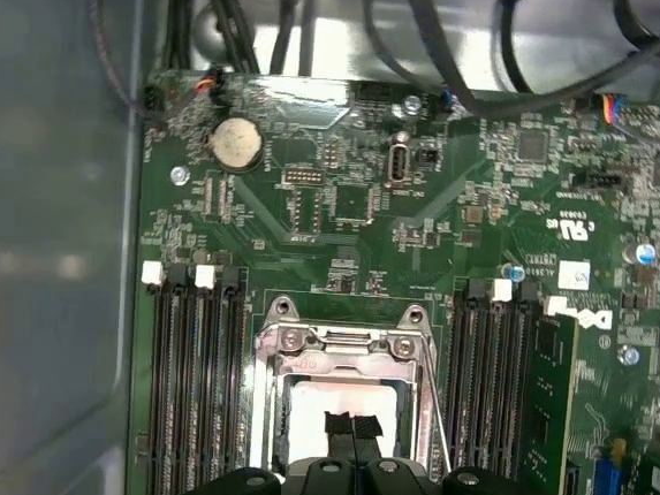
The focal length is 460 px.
Q1. From where the camera stands, is the metal-framed socket seen at (344,344) or the spot at (45,248) closer?
A. the spot at (45,248)
B. the metal-framed socket seen at (344,344)
A1. A

Q2. From where the camera stands, is the spot at (373,450) or the spot at (168,425) closer?
A. the spot at (373,450)
B. the spot at (168,425)
A2. A

Q3. Compute the depth of the cpu seen at (310,408) in camera coordinates.
A. 39 centimeters
B. 19 centimeters
A3. B

Q4. Could you estimate how far the spot at (222,420) is from the camera?
A. 4 centimeters
B. 19 centimeters
C. 9 centimeters
A4. B

Q5. What depth does the camera see the spot at (394,383) at?
A. 35 centimeters
B. 19 centimeters
C. 10 centimeters
A5. B

Q6. What distance separates the spot at (455,103) from the camera?
A. 10 centimeters
B. 37 centimeters
C. 19 centimeters
D. 71 centimeters
A6. C

Q7. Work out how far the spot at (380,295) is from the camera's viewpoint.
A. 10 centimeters
B. 19 centimeters
A7. B

